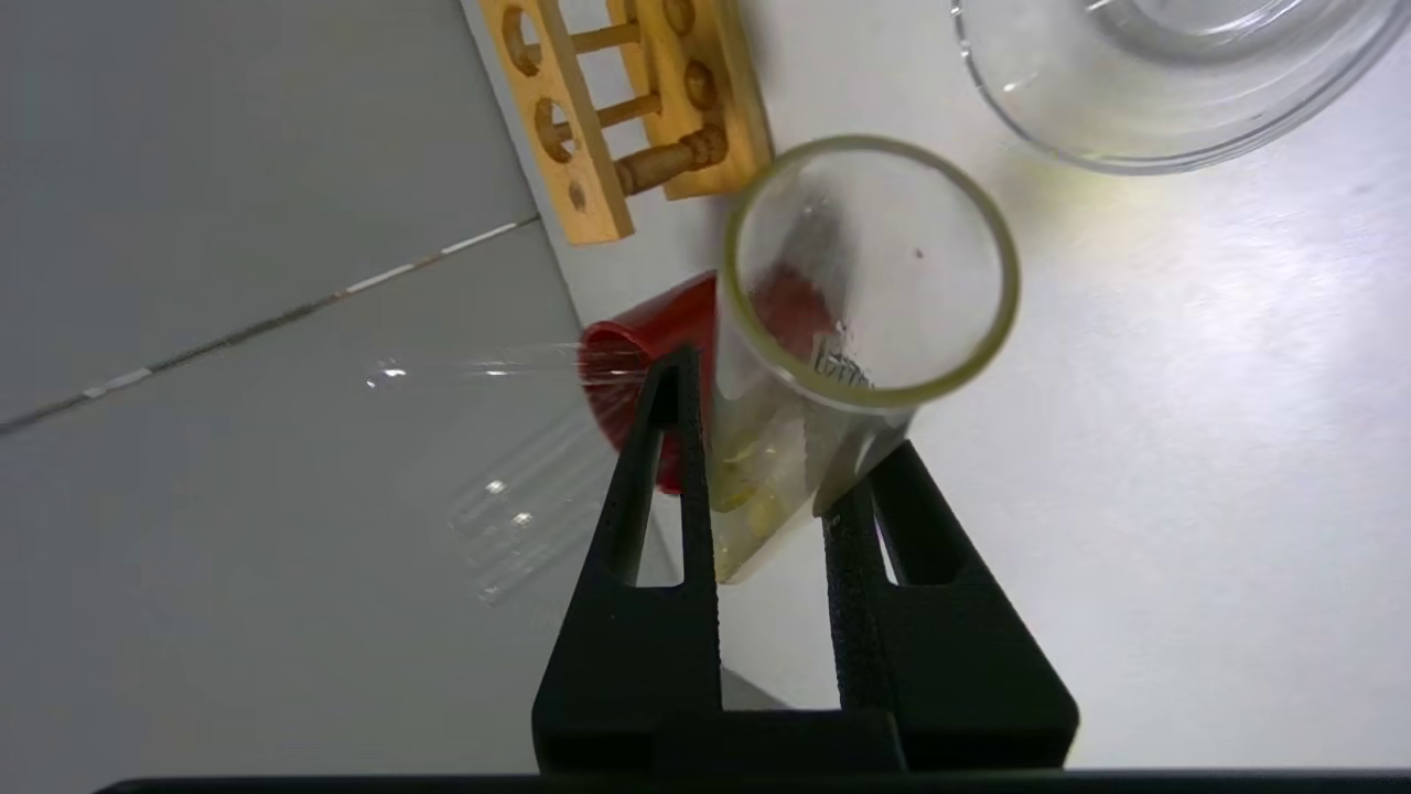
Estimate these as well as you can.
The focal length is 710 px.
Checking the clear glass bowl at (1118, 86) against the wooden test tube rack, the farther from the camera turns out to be the wooden test tube rack.
